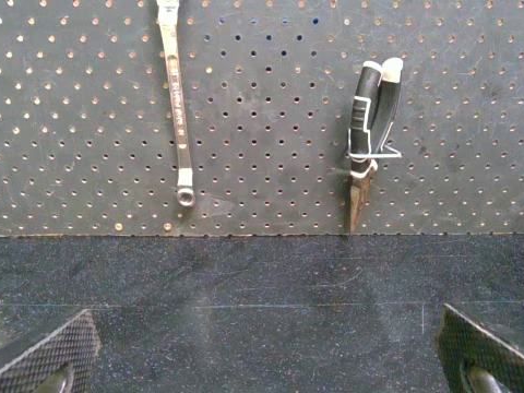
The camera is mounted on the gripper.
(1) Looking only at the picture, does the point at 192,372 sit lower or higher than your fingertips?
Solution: lower
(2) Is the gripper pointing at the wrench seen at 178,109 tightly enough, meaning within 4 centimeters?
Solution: no
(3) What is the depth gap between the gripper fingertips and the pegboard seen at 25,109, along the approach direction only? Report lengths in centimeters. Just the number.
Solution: 23.6
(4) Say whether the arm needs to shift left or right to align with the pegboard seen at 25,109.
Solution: left
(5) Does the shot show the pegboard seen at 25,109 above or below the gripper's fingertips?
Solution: above
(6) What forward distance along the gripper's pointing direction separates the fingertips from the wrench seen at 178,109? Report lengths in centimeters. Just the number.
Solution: 23.9
